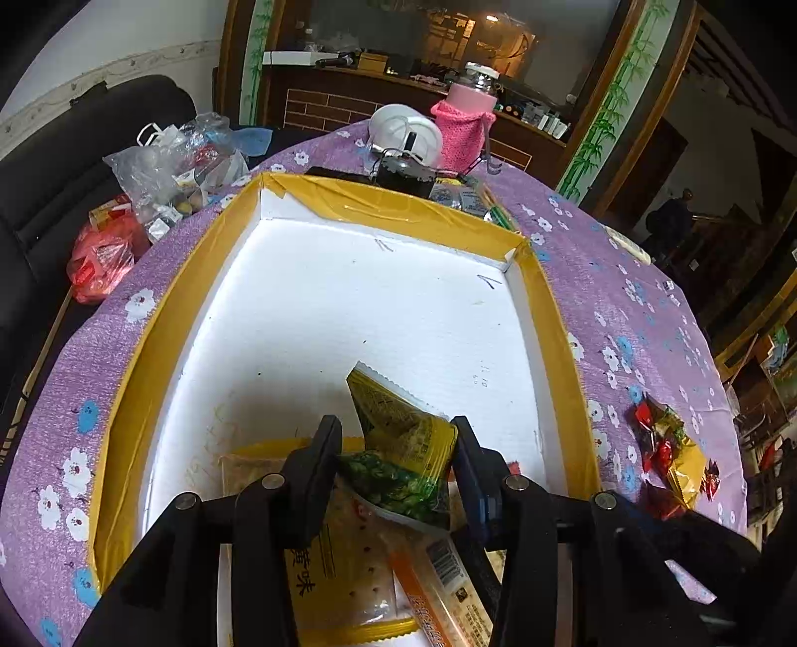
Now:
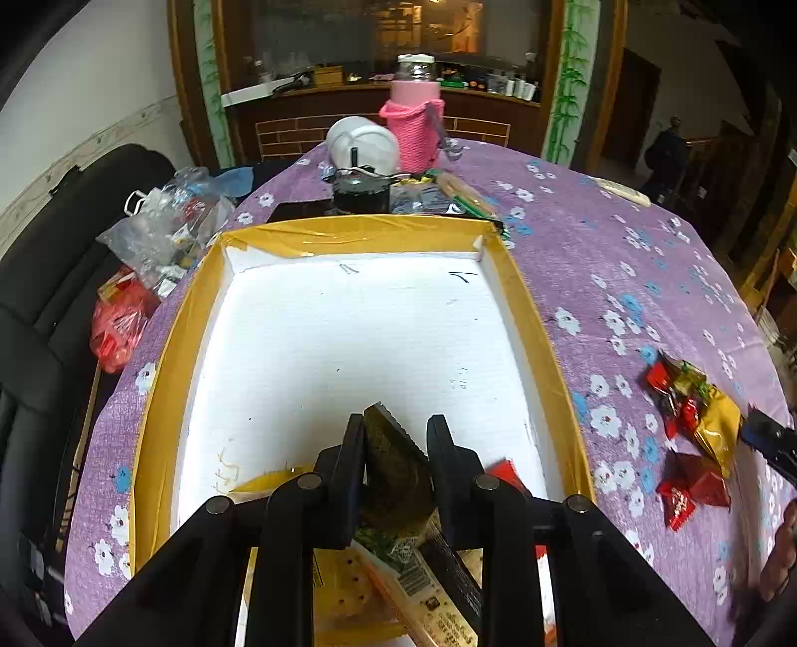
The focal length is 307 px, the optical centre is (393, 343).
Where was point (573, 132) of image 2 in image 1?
[588, 178]
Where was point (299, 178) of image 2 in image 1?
[336, 147]
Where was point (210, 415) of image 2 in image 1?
[211, 362]
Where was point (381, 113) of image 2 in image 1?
[433, 110]
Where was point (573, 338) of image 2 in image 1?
[578, 363]
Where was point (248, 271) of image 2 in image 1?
[276, 221]
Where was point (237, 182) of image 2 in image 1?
[253, 141]
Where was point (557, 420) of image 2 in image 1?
[570, 431]
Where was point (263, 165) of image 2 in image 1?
[283, 131]
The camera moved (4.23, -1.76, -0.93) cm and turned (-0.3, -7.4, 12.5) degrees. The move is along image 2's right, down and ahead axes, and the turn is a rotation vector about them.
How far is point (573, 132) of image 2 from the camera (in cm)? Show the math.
Same point in image 1: (588, 178)
Lens distortion: too large to triangulate
Depth by eye ≈ 90.1 cm
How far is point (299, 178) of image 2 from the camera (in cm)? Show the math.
Same point in image 1: (336, 147)
Lens distortion: too large to triangulate
Depth by eye ≈ 35.3 cm
